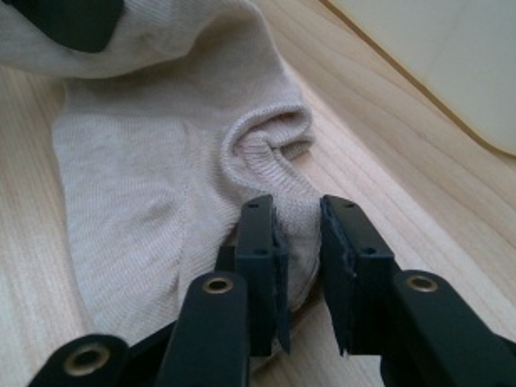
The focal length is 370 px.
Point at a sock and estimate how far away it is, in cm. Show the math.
Location: (181, 133)
Edges: (62, 182), (298, 90)
Span in the image = sqrt((298 - 62)^2 + (182 - 90)^2) = 253 px
Real span ≈ 8.0 cm
Depth = focal length * real span / span in the image = 370 * 8.0 / 253 = 11.7 cm
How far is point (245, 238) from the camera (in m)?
0.071
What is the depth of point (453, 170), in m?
0.139
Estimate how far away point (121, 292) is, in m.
0.095
